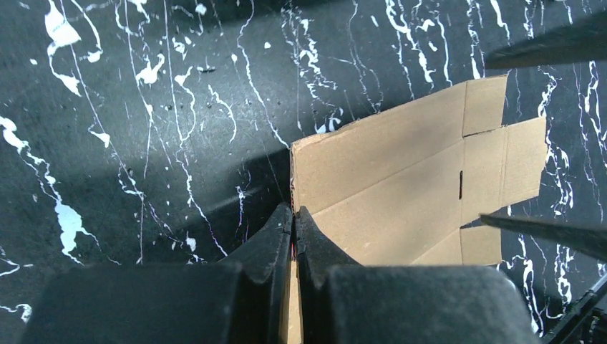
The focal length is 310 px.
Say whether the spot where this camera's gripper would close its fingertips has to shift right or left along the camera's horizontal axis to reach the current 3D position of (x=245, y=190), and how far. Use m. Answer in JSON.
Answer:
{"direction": "left", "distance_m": 0.034}

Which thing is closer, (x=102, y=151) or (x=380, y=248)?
(x=102, y=151)

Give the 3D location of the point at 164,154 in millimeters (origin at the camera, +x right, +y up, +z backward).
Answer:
(-84, 13, -194)

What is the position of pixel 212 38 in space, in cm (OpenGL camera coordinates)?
(-5.7, 9.1, -20.5)

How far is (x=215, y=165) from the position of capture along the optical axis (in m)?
0.208

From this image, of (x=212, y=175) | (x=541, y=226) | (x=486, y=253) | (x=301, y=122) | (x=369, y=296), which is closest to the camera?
(x=369, y=296)

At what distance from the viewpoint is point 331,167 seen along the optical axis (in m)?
0.184

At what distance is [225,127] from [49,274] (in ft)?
0.432

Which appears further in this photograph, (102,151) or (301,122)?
(301,122)

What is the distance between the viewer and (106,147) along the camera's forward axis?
181 mm

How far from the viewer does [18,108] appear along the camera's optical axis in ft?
0.536

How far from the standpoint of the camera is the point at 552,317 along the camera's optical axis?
15.29 inches

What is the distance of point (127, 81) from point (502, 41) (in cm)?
36.8

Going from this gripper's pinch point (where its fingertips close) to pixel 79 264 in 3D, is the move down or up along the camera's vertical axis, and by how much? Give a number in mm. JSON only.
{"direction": "down", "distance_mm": 34}

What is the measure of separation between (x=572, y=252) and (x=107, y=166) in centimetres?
53.9

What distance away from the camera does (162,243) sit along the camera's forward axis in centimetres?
19.5

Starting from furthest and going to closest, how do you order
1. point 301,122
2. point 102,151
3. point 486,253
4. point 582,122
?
point 582,122 → point 486,253 → point 301,122 → point 102,151

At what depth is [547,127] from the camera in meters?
0.374

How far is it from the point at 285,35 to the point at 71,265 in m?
0.202

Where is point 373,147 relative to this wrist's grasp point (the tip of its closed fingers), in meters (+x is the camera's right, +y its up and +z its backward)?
(0.051, 0.035, -0.051)

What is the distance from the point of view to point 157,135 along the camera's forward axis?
19.2cm

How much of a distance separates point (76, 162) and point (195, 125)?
2.76 inches

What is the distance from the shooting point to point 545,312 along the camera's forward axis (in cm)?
38.2

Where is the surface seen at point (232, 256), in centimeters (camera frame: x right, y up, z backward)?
(-1.9, -2.3, -8.9)

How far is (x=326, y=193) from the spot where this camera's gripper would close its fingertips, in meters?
0.045

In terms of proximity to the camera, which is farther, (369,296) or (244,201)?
(244,201)

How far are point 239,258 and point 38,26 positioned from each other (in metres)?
0.181
